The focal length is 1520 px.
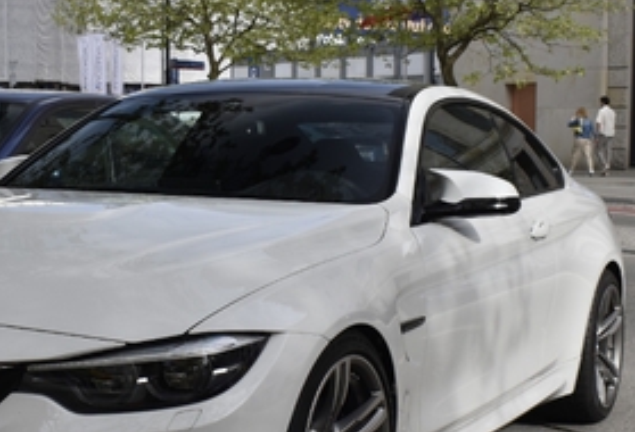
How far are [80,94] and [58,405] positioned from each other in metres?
5.37

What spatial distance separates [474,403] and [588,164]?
102 ft

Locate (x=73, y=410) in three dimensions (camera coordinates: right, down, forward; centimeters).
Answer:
(-59, 47, 366)

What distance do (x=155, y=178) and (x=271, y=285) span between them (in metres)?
1.36

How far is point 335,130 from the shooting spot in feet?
17.6

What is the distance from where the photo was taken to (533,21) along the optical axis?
32794 millimetres

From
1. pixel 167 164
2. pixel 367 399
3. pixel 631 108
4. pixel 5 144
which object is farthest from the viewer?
pixel 631 108

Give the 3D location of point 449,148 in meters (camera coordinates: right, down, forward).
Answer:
(0.47, -0.24, 5.58)

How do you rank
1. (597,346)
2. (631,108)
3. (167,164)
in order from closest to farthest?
(167,164), (597,346), (631,108)

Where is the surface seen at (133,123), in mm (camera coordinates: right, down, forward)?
(-695, -349, 5726)

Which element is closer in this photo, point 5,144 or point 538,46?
point 5,144

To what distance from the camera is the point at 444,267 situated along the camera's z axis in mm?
4979

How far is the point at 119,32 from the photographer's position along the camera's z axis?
46151 mm

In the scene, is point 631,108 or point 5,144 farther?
point 631,108

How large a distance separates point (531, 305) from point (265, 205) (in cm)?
138

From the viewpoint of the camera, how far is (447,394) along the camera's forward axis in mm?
5024

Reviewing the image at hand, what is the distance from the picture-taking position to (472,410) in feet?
17.4

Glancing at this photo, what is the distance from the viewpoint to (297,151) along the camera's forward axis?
5.29 meters

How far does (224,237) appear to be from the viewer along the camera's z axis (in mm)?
4385

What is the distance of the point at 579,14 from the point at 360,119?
3252cm

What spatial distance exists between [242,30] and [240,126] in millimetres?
39690

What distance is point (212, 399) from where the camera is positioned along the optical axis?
373 cm
